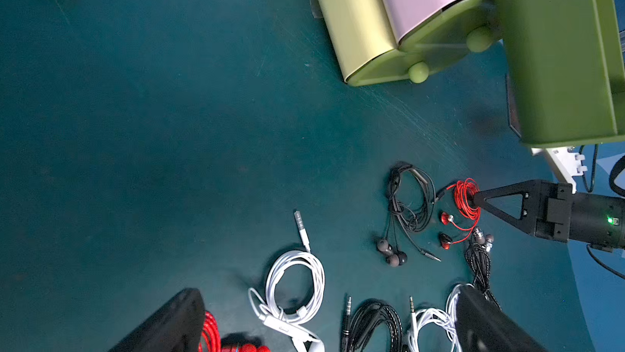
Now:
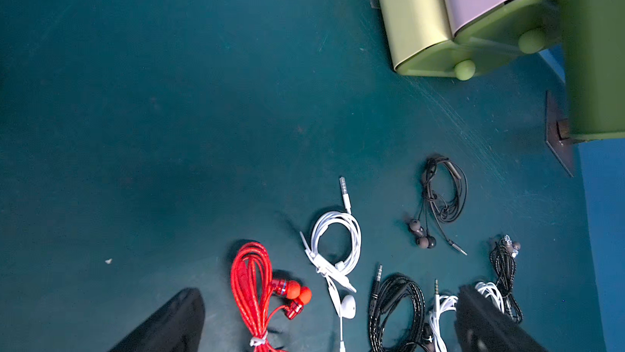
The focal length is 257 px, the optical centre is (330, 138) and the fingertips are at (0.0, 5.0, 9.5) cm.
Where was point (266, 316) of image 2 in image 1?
out of view
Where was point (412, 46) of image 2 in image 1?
[358, 58]
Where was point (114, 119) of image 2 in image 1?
out of view
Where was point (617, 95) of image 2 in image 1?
[562, 103]
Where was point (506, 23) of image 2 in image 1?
[449, 26]
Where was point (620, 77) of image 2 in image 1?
[562, 84]
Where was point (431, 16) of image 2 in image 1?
[373, 24]
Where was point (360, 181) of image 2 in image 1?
[318, 210]
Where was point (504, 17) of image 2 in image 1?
[445, 23]
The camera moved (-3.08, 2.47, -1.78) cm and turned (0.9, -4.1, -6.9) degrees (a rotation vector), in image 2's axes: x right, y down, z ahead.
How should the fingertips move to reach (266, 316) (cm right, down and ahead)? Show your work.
Match in image 1: out of view, so can't triangulate
Depth ≈ 17.2 cm
Right of the camera ≈ -4.3 cm
Down from the camera ≈ 11.1 cm
From the fingertips = (right, down, depth) - fingertips = (-4.3, 11.1, 17.2) - (0.0, 5.0, 9.5) = (-4.3, 6.1, 7.7) cm
Between the fingers? no
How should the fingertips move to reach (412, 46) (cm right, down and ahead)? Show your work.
Match in image 1: (358, 58)
Lens distortion: small
With the camera's turn undone = (358, 58) rotated by (-0.9, 4.1, 6.9) degrees = (386, 67)
Disparity in x = 386 - 412 = -26 px
Pixels from centre = 386 - 330 = 56 px
Depth = (focal length · move right - pixels from centre · move ahead) / disparity = (257 · (-3.08) - 56 · (-1.78)) / (-26) = (-791.56 - (-99.68)) / (-26) = -691.88 / (-26) = 26.6 cm
Right of the camera ≈ 8.5 cm
Down from the camera ≈ -9.0 cm
From the fingertips = (right, down, depth) - fingertips = (8.5, -9.0, 26.6) - (0.0, 5.0, 9.5) = (8.5, -14.0, 17.1) cm
Between the fingers? no
